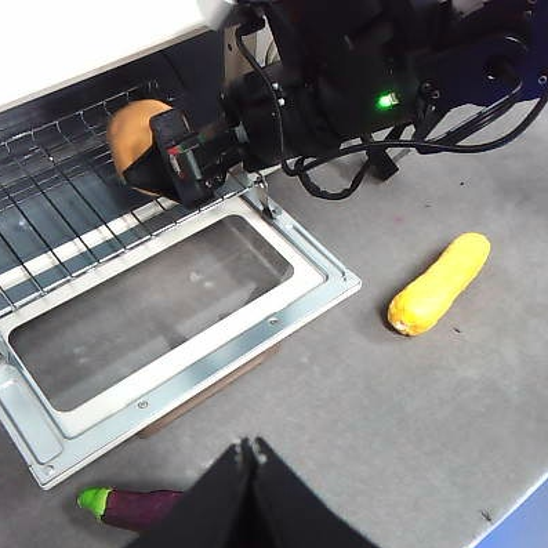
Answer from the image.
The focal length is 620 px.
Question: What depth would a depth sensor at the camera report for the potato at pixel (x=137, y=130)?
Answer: I'd estimate 44.9 centimeters.

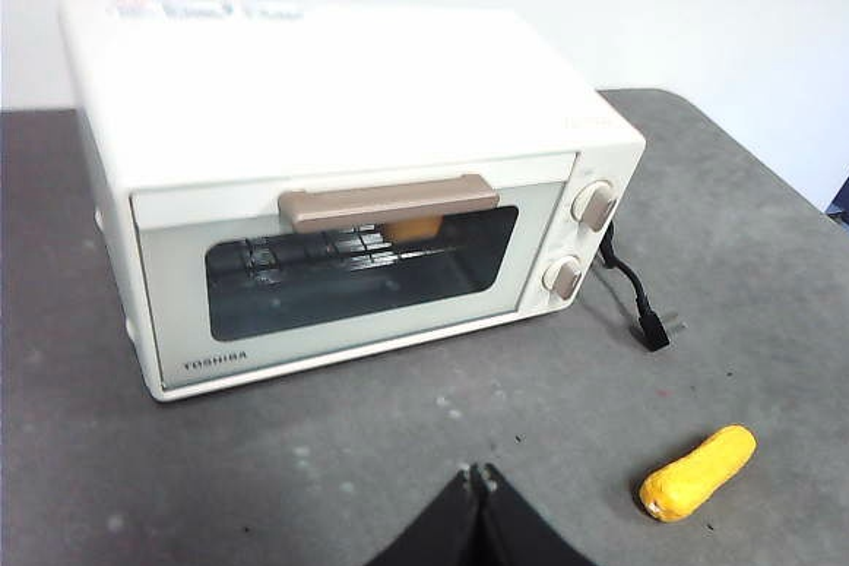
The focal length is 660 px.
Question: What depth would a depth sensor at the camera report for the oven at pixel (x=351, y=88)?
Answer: I'd estimate 43.6 centimeters.

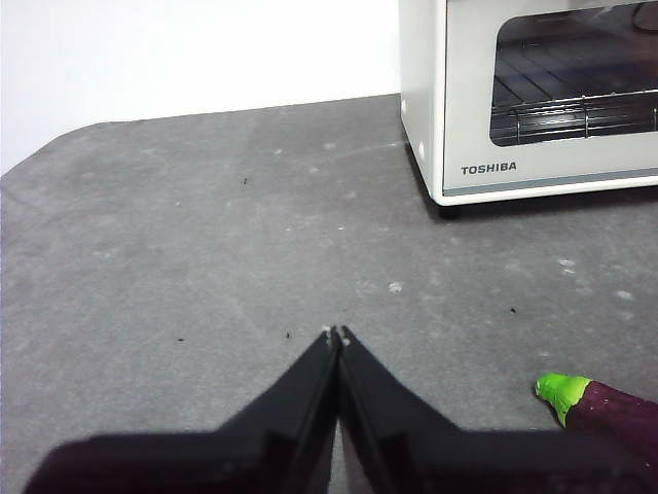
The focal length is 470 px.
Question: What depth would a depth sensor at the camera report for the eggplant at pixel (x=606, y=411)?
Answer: I'd estimate 20.9 centimeters.

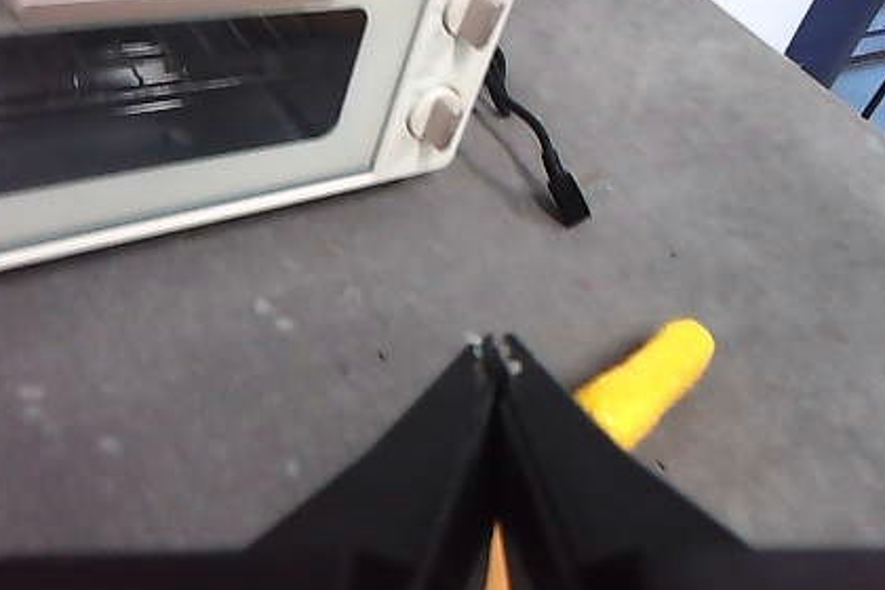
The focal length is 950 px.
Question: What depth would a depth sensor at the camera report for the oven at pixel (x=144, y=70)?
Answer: I'd estimate 42.6 centimeters.

